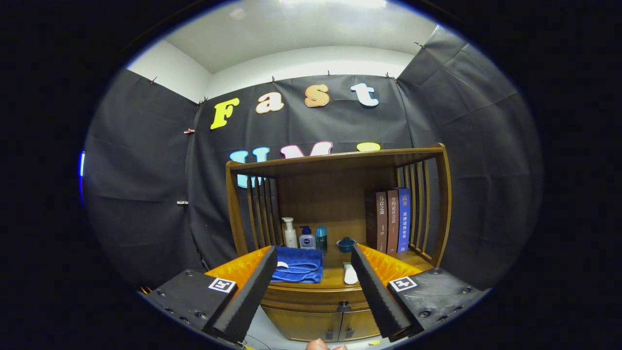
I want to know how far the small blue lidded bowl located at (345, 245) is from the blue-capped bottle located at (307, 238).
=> 14.6 centimeters
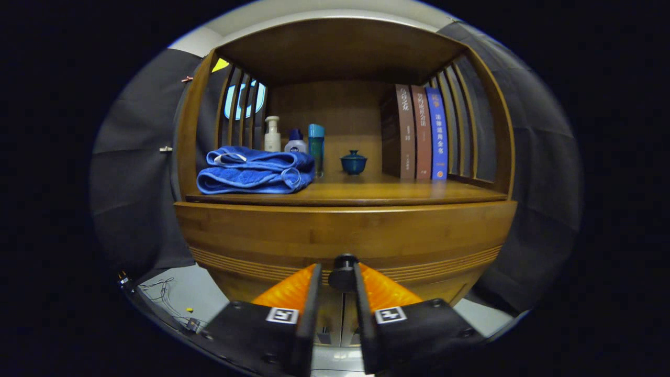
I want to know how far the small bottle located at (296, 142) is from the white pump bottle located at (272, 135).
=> 6.8 centimeters
